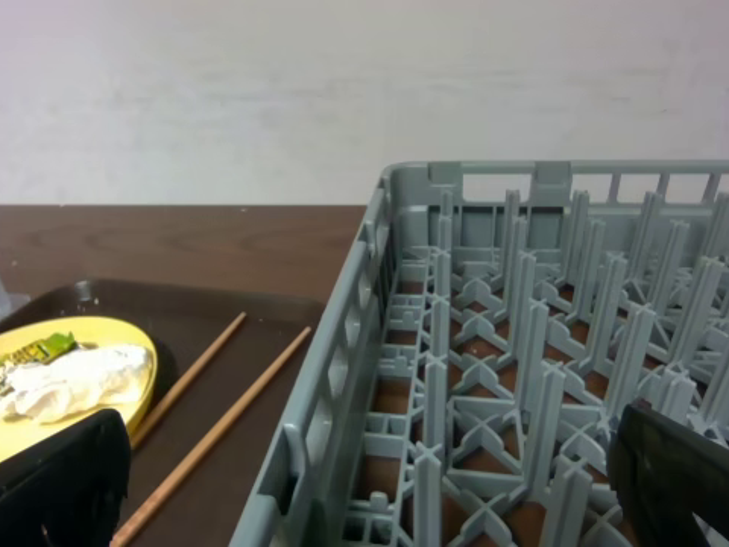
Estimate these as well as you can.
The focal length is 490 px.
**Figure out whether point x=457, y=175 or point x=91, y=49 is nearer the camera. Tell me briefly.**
Going with point x=457, y=175.

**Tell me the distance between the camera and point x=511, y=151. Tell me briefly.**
About 556 millimeters from the camera.

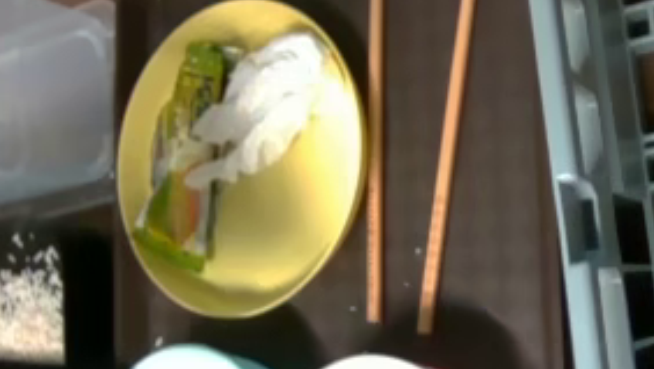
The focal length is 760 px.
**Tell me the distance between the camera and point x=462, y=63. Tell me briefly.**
About 384 millimeters from the camera.

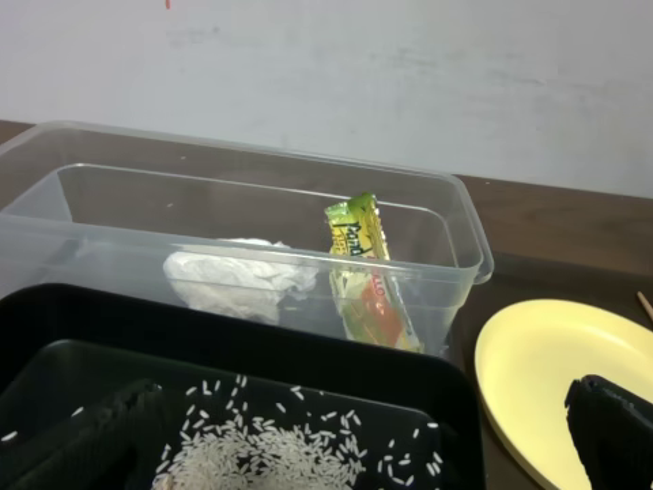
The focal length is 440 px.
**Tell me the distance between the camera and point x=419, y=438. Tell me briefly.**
About 254 millimeters from the camera.

